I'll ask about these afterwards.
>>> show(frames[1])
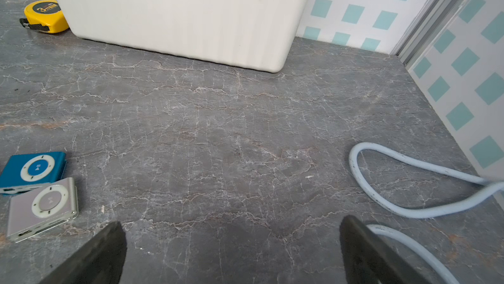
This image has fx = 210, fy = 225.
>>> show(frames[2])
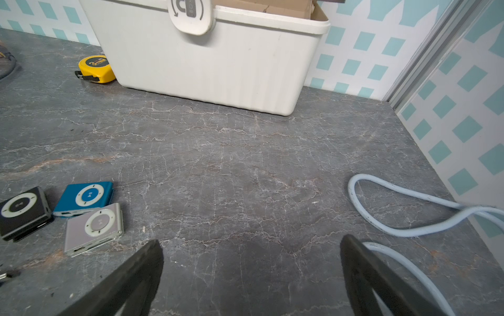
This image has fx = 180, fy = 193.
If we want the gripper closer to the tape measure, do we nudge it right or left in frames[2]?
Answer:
left
